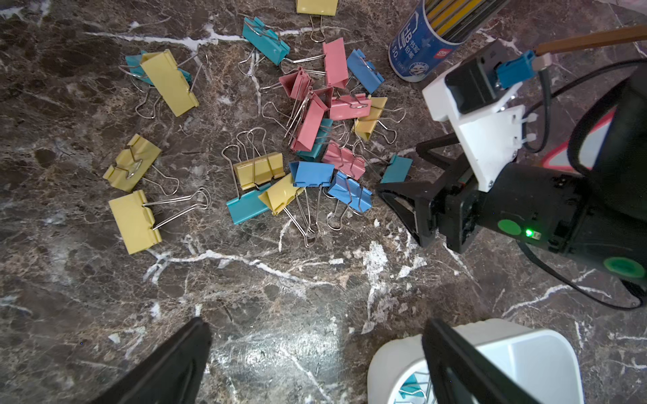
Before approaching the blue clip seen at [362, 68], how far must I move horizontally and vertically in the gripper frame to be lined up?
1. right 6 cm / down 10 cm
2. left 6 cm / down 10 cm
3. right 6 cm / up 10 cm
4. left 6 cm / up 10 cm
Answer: 3
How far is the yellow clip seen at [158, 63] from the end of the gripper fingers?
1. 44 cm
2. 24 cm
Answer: 2
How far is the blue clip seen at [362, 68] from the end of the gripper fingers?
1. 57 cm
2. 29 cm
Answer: 2
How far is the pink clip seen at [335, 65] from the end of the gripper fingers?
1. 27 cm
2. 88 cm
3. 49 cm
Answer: 1
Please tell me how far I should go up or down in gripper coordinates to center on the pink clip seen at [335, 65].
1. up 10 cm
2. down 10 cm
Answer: 1
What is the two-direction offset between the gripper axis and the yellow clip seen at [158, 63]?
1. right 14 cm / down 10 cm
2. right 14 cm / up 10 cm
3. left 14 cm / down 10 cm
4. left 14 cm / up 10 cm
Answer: 4
